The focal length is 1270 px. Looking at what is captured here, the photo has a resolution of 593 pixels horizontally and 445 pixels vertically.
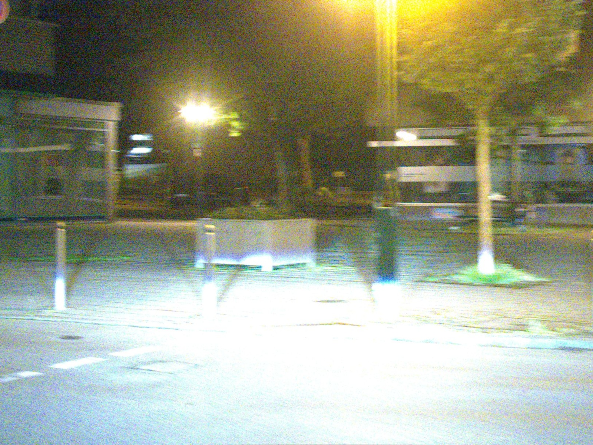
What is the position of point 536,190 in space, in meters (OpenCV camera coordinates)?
(7.77, -1.05, 40.93)

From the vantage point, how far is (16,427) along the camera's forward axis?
7.63m

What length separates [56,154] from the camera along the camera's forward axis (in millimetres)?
34783

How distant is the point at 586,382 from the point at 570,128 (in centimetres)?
3180

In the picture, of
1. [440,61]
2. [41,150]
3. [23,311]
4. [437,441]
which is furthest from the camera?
[41,150]

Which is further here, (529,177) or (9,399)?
(529,177)

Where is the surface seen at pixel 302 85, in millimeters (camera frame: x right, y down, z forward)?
(188, -3939, 36871)

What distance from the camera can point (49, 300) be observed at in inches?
544

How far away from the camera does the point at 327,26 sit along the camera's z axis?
3695 cm

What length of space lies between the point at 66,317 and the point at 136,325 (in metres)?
0.92

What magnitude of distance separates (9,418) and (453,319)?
18.3 ft

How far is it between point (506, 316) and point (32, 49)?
72.3 feet

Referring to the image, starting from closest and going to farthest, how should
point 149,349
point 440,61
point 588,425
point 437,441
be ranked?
point 437,441 < point 588,425 < point 149,349 < point 440,61

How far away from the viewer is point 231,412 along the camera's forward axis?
8.07 m

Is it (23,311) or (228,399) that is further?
(23,311)

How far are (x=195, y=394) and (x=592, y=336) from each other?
421 cm

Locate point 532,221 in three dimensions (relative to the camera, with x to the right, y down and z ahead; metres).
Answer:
(6.07, -0.02, 32.61)

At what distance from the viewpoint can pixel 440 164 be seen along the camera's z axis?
139 feet

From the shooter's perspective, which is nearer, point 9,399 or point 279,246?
point 9,399

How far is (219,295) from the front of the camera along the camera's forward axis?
14418 millimetres

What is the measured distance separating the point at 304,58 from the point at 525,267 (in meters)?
17.4

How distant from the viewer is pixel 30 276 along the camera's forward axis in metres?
16.6

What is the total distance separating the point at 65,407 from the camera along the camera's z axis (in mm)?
8201
